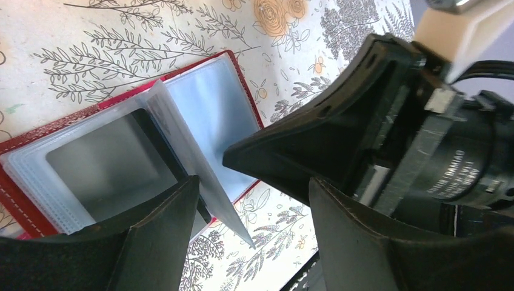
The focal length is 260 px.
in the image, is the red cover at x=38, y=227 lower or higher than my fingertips Lower.
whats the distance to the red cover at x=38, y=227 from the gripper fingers 11.1 centimetres.
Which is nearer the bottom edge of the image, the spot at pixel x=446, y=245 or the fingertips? The spot at pixel x=446, y=245.
